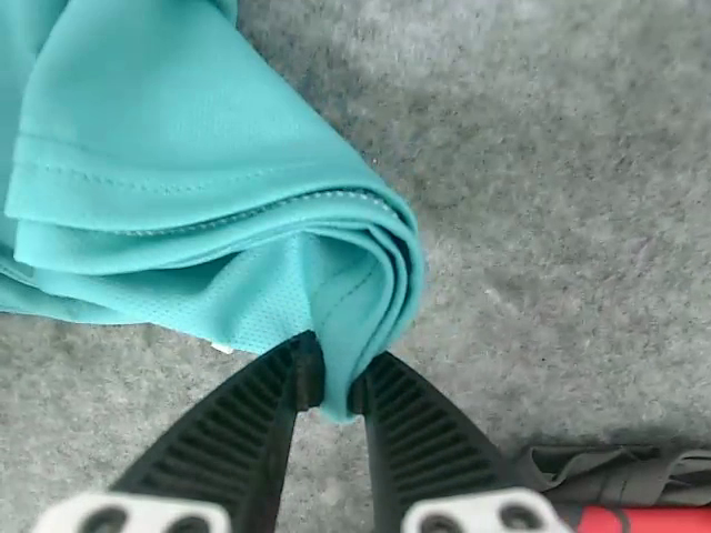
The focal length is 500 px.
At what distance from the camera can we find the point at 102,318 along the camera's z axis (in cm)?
16.7

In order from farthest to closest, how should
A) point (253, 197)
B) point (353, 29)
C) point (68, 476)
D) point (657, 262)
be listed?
point (68, 476) > point (657, 262) > point (353, 29) > point (253, 197)

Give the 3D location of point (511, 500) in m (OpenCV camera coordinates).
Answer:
(0.022, 0.035, 0.075)

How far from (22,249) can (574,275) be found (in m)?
0.174

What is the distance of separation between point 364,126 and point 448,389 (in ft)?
0.355

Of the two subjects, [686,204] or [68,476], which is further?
[68,476]

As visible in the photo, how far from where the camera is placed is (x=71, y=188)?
12.6 cm

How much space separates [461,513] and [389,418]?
30 millimetres

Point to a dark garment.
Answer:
[600, 466]

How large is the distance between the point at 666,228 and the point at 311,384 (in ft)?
0.457

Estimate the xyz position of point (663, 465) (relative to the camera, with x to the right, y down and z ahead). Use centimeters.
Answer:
(11.4, 7.6, 19.1)

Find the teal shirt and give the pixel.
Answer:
(168, 144)

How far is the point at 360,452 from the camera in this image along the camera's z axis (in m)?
0.214

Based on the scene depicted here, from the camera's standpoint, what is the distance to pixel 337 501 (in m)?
0.224

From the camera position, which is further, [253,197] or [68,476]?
[68,476]

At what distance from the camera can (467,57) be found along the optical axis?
0.157 m

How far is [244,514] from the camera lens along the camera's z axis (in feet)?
0.252

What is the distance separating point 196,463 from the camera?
85 millimetres

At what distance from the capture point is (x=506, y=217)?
0.577ft
